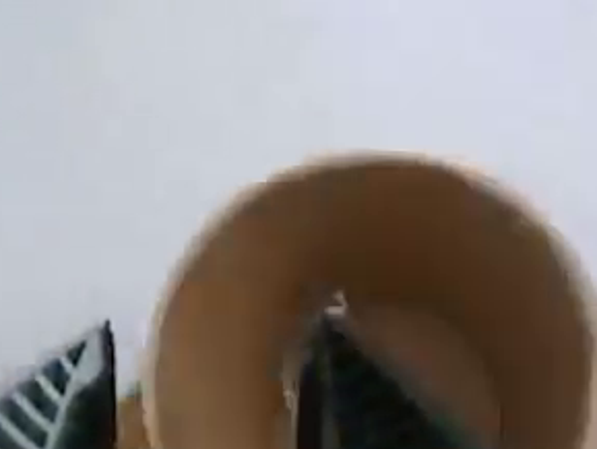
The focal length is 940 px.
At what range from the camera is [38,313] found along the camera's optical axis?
1.116ft

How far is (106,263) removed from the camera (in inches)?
13.54

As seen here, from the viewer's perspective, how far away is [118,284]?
0.342 meters

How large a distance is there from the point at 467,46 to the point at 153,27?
11.9 centimetres

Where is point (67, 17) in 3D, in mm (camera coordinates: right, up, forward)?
(-93, 83, 368)

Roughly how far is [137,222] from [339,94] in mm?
90

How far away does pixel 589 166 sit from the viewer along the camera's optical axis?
349 millimetres

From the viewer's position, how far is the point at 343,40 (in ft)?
1.188

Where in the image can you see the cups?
(436, 309)

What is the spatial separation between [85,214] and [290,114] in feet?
0.282

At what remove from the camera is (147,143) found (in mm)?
355

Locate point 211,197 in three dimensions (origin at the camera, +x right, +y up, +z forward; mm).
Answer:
(-32, 10, 349)

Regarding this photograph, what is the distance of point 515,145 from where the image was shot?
351 mm

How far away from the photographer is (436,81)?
357 millimetres
